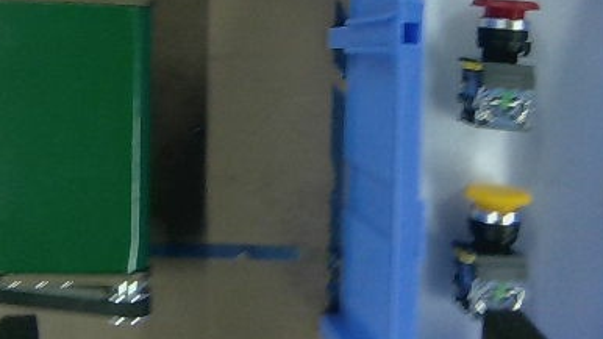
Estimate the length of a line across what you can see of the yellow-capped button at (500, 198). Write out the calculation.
Real size: about 3.7 cm
Edges: (465, 194), (531, 202)
Apparent size = sqrt((531 - 465)^2 + (202 - 194)^2) = 66 px
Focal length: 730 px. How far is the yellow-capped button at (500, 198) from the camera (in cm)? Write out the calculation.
Distance = focal length * real size / apparent size = 730 * 3.7 / 66 = 40.9 cm
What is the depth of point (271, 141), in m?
0.48
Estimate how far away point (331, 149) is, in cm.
48.0
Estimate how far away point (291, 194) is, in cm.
47.8
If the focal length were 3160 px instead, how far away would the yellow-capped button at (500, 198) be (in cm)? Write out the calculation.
Distance = focal length * real size / apparent size = 3160 * 3.7 / 66 = 177.2 cm
